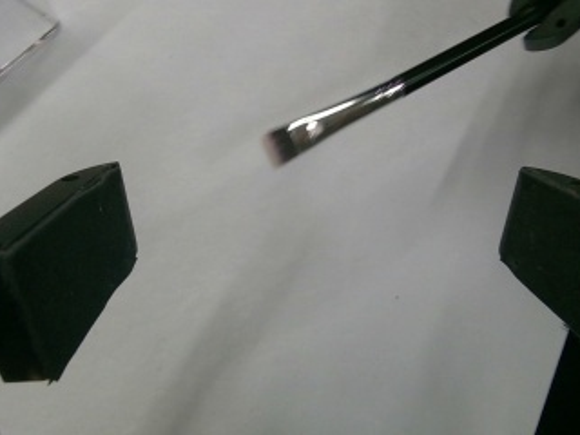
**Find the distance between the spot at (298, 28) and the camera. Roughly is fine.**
~23 cm

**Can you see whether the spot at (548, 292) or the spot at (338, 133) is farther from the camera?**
the spot at (338, 133)

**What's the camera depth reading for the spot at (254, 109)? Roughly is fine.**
~21 cm

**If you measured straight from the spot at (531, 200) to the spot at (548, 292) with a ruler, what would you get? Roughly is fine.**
~2 cm

